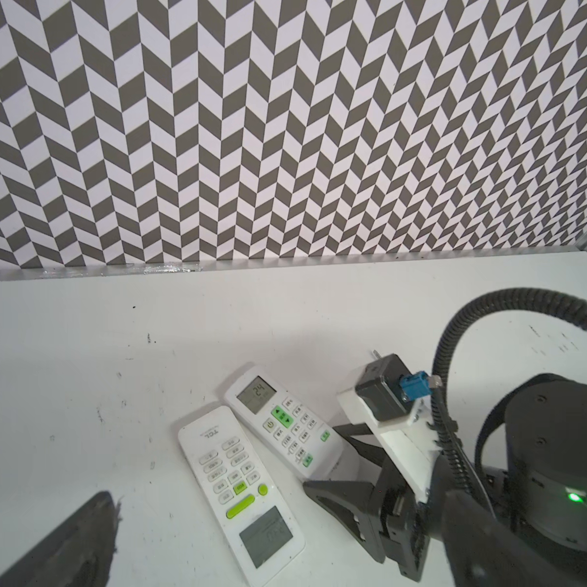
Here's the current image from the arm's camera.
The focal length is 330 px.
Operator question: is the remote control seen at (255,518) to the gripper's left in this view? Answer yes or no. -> Yes.
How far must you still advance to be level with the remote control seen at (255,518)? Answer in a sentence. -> In the pointing direction, the distance still to close between the jaws and the remote control seen at (255,518) is 119 millimetres.
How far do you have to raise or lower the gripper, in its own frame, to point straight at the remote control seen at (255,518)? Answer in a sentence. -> The gripper's vertical error to the remote control seen at (255,518), expressed in its own frame, is 180 millimetres down.
